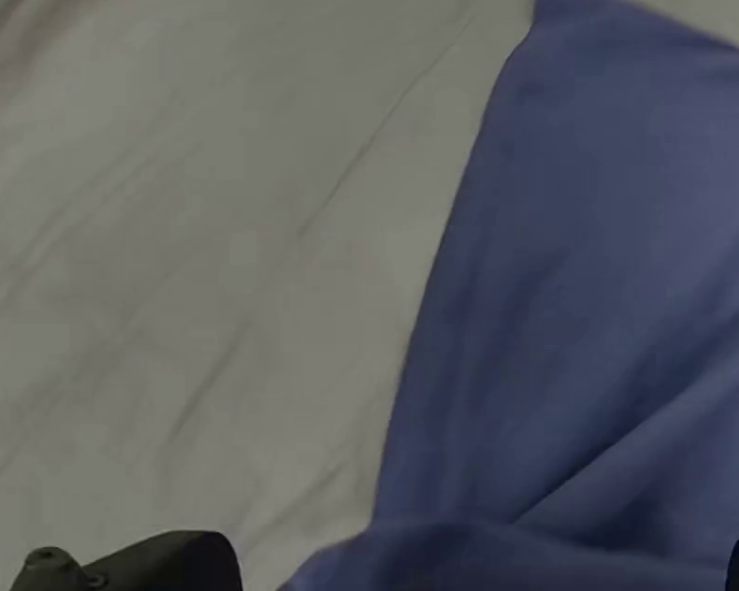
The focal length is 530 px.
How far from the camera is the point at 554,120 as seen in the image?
272 mm

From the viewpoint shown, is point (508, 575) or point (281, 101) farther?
point (281, 101)

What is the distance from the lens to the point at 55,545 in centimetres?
15.8

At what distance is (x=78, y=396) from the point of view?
0.632 feet

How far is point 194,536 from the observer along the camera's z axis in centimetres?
9.0

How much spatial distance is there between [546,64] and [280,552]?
30.5 centimetres

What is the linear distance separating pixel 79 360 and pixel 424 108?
0.212m

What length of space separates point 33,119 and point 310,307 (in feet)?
0.833

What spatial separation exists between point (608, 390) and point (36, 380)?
23.0 centimetres

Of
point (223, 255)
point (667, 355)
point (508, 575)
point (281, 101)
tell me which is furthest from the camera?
point (281, 101)

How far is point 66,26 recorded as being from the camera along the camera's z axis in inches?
14.73

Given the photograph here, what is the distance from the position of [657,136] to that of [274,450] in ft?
0.854

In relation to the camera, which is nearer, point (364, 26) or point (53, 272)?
point (53, 272)

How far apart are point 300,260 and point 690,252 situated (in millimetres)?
180

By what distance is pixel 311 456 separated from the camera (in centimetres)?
17.6

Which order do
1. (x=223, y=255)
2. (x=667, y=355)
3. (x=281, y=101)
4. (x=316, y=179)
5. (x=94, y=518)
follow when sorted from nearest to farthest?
1. (x=94, y=518)
2. (x=667, y=355)
3. (x=223, y=255)
4. (x=316, y=179)
5. (x=281, y=101)

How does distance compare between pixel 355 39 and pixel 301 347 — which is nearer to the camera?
pixel 301 347

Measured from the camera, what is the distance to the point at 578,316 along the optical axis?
20.0 cm

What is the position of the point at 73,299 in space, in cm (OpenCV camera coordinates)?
(-13.4, 0.2, 22.0)

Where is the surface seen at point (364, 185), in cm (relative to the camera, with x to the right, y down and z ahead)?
(-0.3, -5.2, 24.8)

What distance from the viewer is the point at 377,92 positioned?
11.43 inches

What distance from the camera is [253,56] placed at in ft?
1.047

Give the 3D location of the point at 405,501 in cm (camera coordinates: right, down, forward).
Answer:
(1.0, 6.7, 16.5)
